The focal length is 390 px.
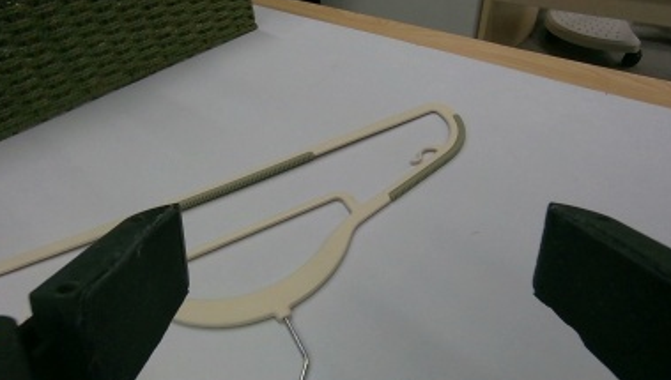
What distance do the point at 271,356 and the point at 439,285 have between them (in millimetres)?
100

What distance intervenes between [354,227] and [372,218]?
15mm

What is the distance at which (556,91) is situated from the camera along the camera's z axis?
0.358 m

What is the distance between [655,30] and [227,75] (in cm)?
197.4

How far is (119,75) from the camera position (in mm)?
415

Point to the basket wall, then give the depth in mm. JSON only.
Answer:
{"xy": [84, 43], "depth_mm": 380}

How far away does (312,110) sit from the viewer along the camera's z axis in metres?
0.363

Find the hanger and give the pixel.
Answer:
(323, 255)

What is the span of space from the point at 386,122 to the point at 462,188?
96 millimetres

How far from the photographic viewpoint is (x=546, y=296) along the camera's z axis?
3.71 inches

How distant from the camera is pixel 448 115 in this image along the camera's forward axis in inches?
13.25

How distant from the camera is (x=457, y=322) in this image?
202 millimetres

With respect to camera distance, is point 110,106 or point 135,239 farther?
point 110,106

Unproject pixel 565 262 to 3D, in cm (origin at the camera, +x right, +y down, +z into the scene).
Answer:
(5.2, 1.6, 8.7)

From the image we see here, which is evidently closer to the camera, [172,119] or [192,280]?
[192,280]

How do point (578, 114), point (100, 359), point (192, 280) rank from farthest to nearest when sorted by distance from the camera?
point (578, 114)
point (192, 280)
point (100, 359)

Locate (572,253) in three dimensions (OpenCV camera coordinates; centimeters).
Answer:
(5.2, 1.4, 8.5)

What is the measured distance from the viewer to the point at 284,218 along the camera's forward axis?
26.3 cm

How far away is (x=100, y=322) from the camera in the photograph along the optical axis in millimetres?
60
